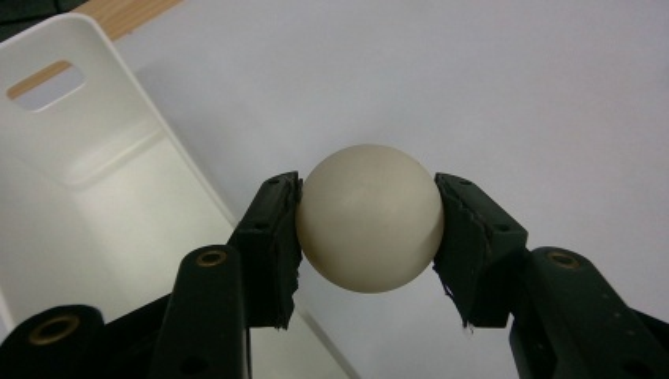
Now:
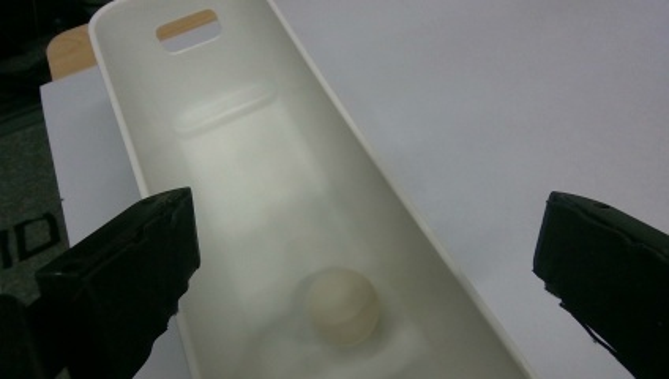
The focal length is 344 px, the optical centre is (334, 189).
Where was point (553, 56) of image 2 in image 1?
[440, 37]
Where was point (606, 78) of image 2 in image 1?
[491, 53]
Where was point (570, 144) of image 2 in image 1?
[461, 128]
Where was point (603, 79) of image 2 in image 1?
[488, 55]
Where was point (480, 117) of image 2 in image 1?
[374, 114]
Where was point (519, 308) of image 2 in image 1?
[424, 300]
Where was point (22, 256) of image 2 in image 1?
out of view
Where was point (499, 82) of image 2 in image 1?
[390, 74]
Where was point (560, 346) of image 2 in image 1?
[463, 328]
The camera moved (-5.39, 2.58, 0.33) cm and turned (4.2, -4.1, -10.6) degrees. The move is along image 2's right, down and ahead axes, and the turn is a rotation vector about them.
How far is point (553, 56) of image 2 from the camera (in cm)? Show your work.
Match in image 1: (440, 37)
Lens distortion: small
Corrected for the turn = (440, 37) rotated by (-4.2, 4.1, 10.6) degrees = (488, 86)
Parallax in x = 488 - 553 = -65 px
Pixels from centre = 488 - 334 = 154 px
Depth = (focal length * move right - pixels from centre * move ahead) / parallax = (344 * (-5.39) - 154 * 0.33) / (-65) = (-1854.16 - 50.82) / (-65) = -1904.98 / (-65) = 29.3 cm
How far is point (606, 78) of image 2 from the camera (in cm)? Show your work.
Match in image 1: (491, 53)
Lens distortion: small
Corrected for the turn = (491, 53) rotated by (-4.2, 4.1, 10.6) degrees = (538, 110)
Parallax in x = 538 - 606 = -68 px
Pixels from centre = 538 - 334 = 204 px
Depth = (focal length * move right - pixels from centre * move ahead) / parallax = (344 * (-5.39) - 204 * 0.33) / (-68) = (-1854.16 - 67.32) / (-68) = -1921.48 / (-68) = 28.3 cm
